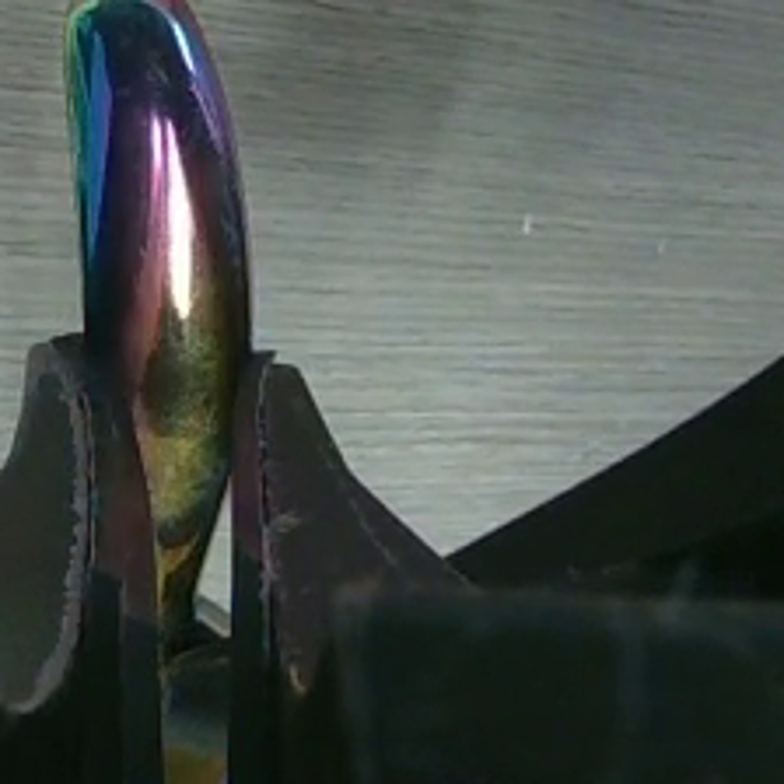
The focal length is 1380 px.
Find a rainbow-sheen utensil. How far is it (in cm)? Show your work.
Location: (152, 124)
Endpoints: (86, 313), (251, 301)
Size in pixels = √((251 - 86)² + (313 - 301)²) = 165 px
Real size ≈ 1.6 cm
Distance = focal length · real size / size in pixels = 1380 · 1.6 / 165 = 13.4 cm
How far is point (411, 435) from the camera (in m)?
0.29
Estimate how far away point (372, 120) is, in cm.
24.2
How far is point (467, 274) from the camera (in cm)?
26.9
